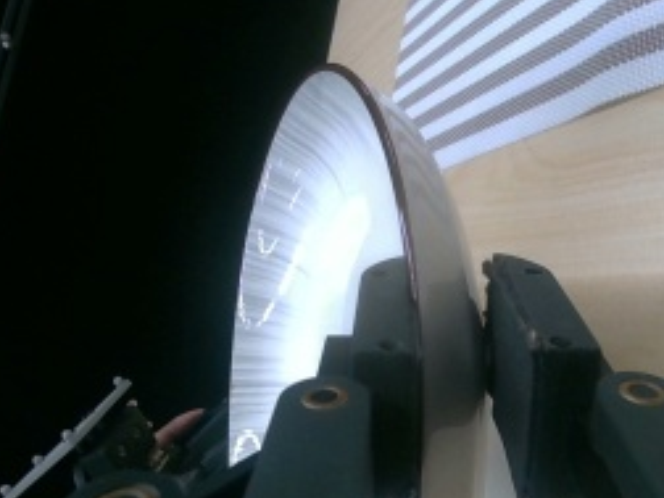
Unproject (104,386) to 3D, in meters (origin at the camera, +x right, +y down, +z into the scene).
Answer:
(-0.451, 0.275, 1.192)

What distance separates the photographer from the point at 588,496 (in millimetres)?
70

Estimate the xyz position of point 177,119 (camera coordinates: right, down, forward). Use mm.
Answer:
(-329, -280, 1292)

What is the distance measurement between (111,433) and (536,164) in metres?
0.297

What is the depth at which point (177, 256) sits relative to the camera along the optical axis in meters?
1.272

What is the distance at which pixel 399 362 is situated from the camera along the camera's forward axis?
7.7 centimetres

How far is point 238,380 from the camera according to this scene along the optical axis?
0.252 metres

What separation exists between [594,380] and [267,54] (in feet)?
4.575

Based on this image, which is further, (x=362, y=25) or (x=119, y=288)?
(x=119, y=288)

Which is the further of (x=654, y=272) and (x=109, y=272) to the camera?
(x=109, y=272)

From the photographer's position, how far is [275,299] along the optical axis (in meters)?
0.234

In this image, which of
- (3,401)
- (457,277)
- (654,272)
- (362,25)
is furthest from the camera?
(3,401)

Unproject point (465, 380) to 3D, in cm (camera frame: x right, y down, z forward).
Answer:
(2.1, 2.1, 8.7)

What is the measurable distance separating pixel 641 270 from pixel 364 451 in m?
0.170

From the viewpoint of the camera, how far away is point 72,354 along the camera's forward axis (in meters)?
1.176

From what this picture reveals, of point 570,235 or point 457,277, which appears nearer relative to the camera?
point 457,277

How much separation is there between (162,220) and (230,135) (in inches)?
9.62

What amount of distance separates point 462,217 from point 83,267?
41.30 inches

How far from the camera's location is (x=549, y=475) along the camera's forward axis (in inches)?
2.93

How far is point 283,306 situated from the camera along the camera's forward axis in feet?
0.758

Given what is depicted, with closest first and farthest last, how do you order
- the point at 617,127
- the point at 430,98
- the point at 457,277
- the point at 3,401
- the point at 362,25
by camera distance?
1. the point at 457,277
2. the point at 617,127
3. the point at 430,98
4. the point at 362,25
5. the point at 3,401

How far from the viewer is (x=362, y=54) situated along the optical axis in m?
0.515
